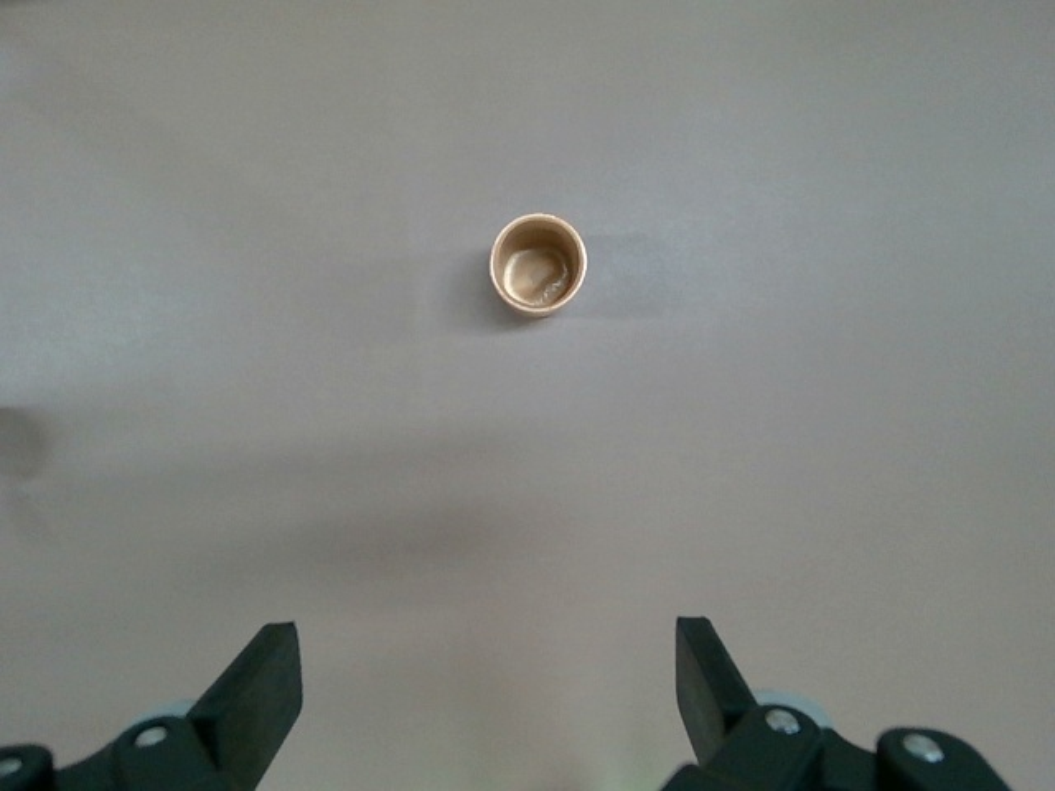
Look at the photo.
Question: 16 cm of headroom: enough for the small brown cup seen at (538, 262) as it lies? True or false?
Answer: true

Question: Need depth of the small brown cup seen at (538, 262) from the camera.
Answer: 63.7 cm

